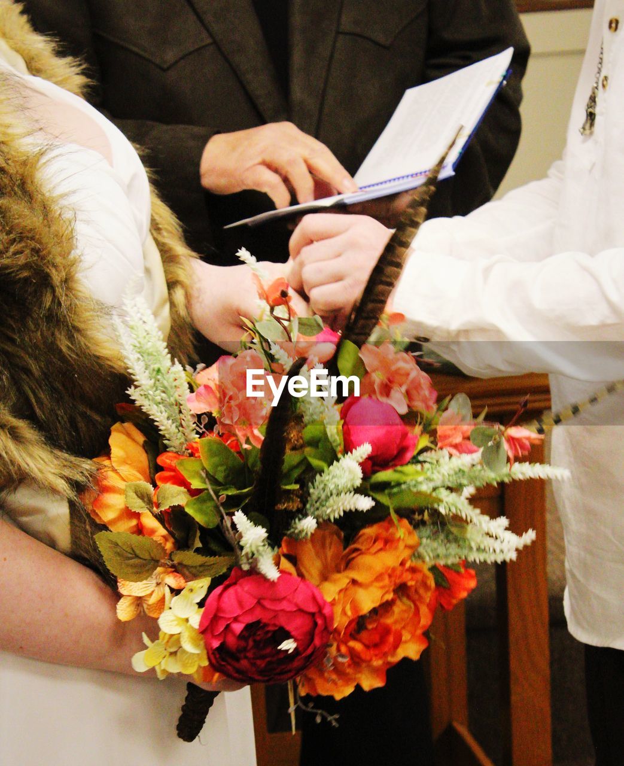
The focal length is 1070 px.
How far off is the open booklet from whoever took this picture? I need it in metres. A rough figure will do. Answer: roughly 1.07 metres
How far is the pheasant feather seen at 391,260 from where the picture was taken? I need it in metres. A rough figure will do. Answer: roughly 0.77 metres
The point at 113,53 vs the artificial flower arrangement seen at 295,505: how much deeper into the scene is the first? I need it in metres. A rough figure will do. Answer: roughly 0.42 metres
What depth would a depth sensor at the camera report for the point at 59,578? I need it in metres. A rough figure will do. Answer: roughly 0.83 metres
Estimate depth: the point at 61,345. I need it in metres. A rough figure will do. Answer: roughly 0.82 metres
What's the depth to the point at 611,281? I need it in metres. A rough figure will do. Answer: roughly 0.92 metres
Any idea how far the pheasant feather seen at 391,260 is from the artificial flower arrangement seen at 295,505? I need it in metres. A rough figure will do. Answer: roughly 0.19 metres
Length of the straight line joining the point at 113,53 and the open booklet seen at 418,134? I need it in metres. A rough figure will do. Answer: roughly 0.37 metres
